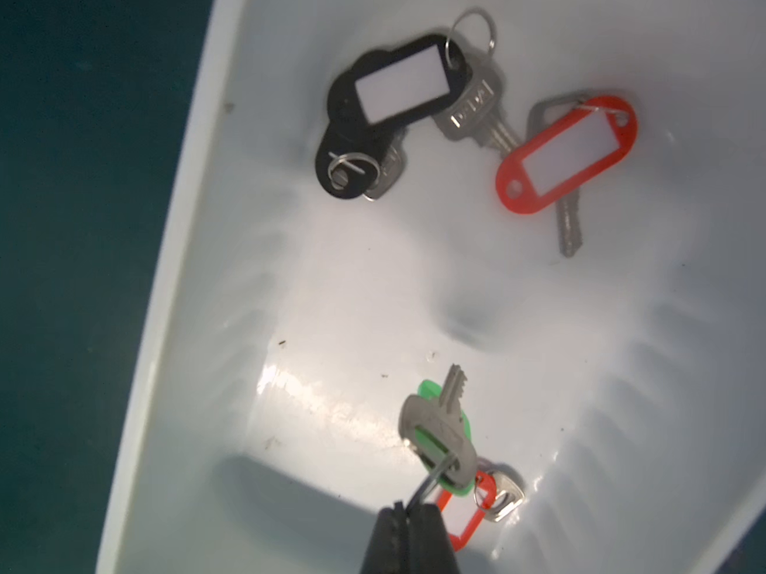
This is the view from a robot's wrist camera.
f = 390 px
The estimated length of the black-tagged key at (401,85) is 4.6 cm.
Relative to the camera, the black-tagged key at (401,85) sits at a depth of 12.5 cm.
